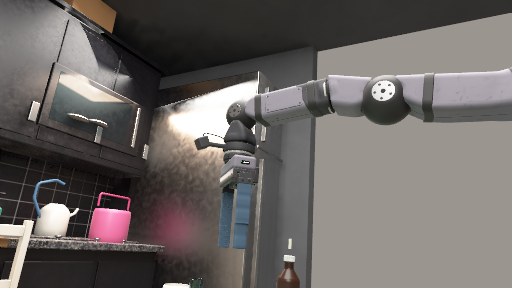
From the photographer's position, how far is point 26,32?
2.421 meters

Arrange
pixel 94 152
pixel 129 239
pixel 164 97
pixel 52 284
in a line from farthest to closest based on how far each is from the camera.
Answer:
pixel 164 97
pixel 129 239
pixel 94 152
pixel 52 284

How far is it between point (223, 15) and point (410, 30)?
171.4 centimetres

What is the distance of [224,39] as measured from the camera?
3493 mm

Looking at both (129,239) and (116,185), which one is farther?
(116,185)

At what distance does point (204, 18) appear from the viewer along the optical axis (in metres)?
3.190

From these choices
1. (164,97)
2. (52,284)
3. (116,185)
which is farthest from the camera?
(116,185)

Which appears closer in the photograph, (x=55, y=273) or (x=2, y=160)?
(x=55, y=273)

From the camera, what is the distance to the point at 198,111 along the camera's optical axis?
3.177 meters

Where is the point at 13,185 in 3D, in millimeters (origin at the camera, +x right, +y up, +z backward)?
(-1895, -324, -2675)

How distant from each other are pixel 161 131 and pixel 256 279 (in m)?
1.653

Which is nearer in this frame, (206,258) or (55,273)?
(55,273)

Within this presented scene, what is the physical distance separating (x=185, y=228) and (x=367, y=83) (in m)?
2.510

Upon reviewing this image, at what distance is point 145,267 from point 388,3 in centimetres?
294.6

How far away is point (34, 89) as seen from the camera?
2442mm

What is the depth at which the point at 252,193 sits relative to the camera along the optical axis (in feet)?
8.894

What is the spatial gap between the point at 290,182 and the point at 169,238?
117.3 centimetres

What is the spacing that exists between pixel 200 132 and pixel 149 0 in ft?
4.062

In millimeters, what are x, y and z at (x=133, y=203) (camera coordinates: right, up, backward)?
(-1155, -561, -3227)

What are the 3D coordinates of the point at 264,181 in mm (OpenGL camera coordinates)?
(72, -319, -2911)

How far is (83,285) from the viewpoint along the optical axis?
91.20 inches

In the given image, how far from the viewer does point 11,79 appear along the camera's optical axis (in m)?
2.313

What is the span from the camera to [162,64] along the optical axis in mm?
4094
